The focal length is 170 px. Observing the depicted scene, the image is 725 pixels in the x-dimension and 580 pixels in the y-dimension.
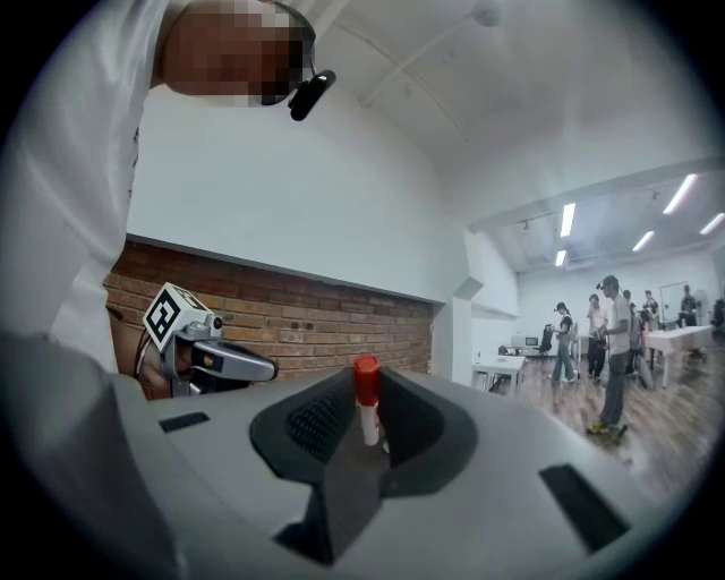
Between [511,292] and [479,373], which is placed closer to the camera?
[479,373]

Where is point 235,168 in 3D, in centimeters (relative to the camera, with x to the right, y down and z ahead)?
(-55.3, -49.9, 53.5)

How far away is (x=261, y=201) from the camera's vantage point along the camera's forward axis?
60.0 centimetres

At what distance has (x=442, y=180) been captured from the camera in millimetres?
1670

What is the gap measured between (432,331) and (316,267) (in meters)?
1.152

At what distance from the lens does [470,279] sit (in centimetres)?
127.0

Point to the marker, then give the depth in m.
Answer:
(366,400), 0.106 m

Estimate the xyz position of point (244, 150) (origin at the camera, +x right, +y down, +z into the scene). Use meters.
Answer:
(-0.552, -0.618, 0.556)

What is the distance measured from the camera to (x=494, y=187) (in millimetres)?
1189

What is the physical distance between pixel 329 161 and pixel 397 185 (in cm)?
57.6

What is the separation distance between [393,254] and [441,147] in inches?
67.98

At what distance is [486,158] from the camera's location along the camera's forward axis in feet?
4.055

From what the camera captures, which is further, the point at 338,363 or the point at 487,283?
the point at 487,283

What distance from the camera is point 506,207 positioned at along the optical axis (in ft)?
3.624

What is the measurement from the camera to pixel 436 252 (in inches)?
54.46

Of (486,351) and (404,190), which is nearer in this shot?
(404,190)

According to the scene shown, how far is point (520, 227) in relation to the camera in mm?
2729

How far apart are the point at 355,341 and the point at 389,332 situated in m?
0.270
